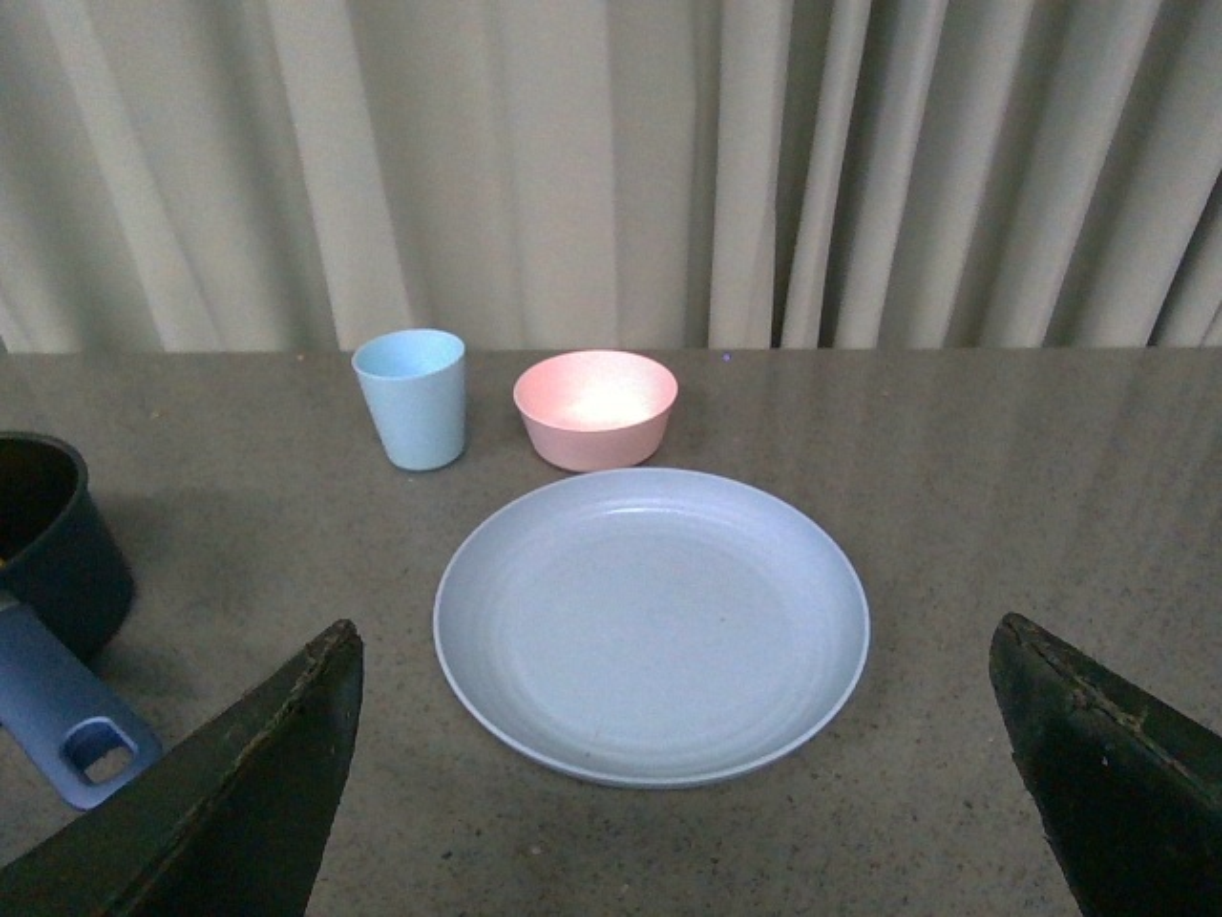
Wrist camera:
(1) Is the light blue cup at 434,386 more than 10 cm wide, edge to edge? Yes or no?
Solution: No
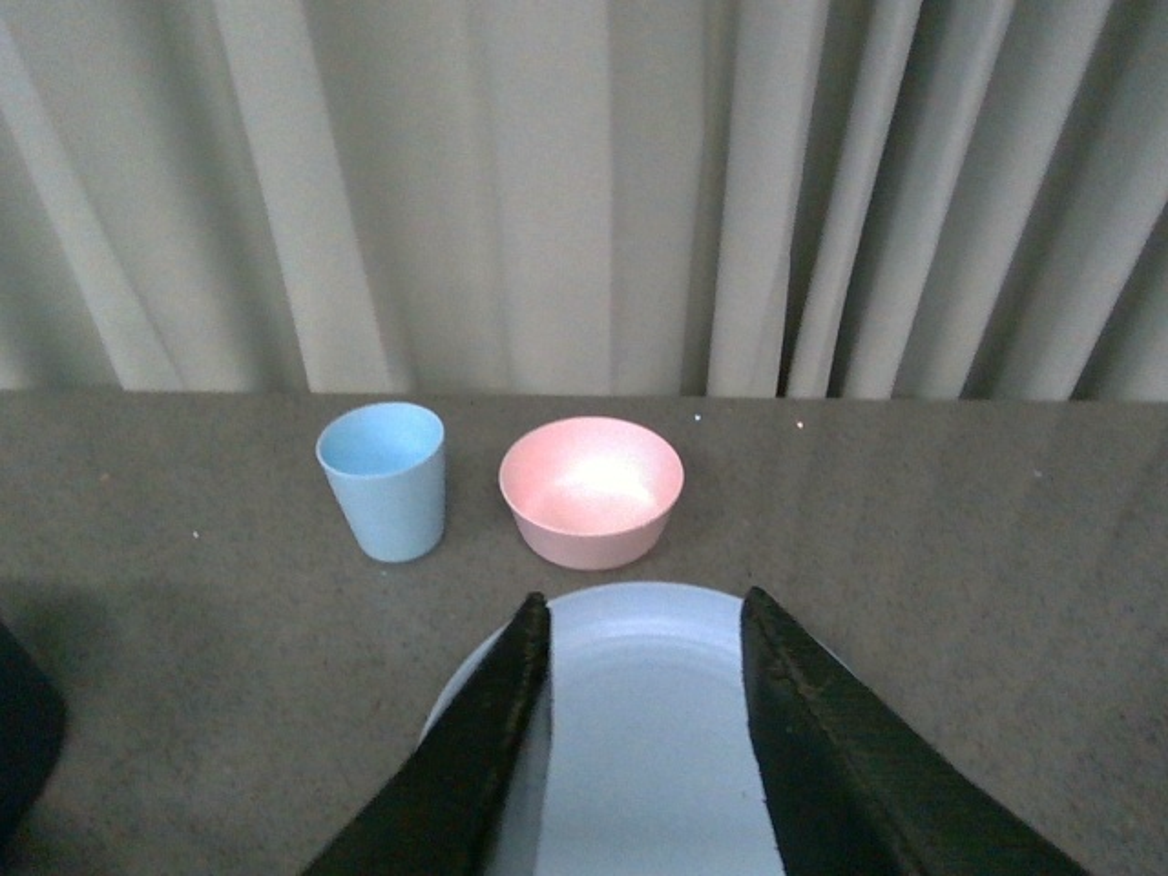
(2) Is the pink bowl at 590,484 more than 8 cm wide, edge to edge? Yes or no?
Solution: Yes
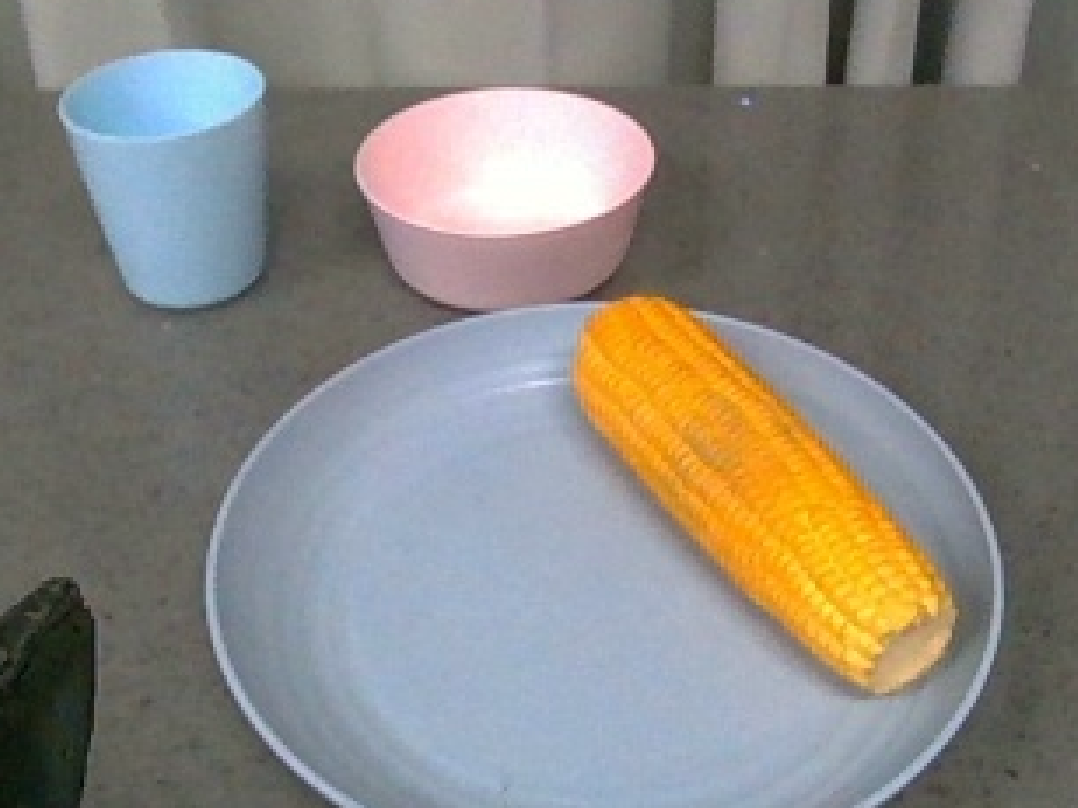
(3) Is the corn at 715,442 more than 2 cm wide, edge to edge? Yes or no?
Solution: Yes
